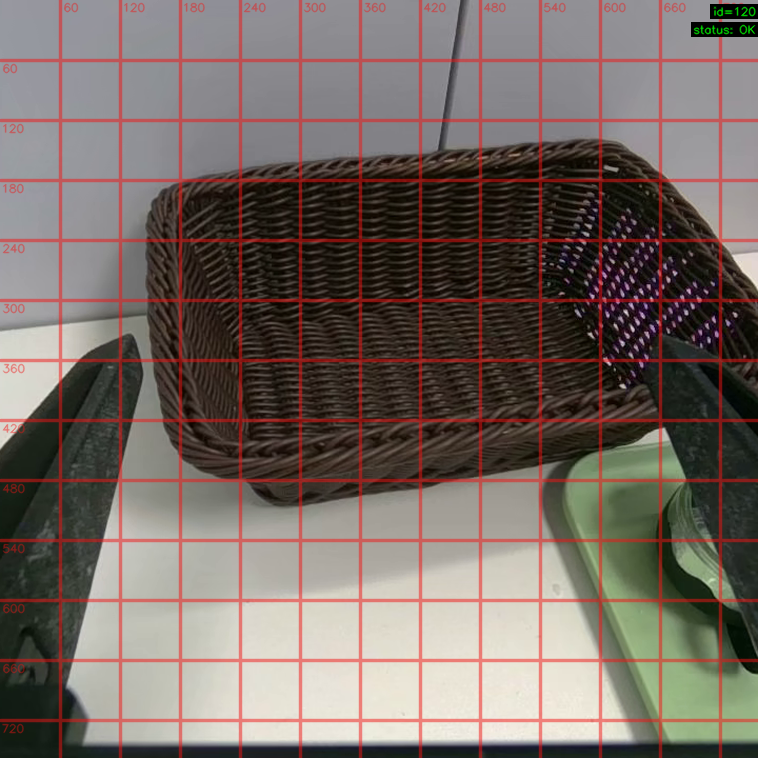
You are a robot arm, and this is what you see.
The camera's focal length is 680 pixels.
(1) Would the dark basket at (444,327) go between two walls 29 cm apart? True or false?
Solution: true
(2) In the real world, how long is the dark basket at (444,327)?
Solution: approximately 29.9 cm
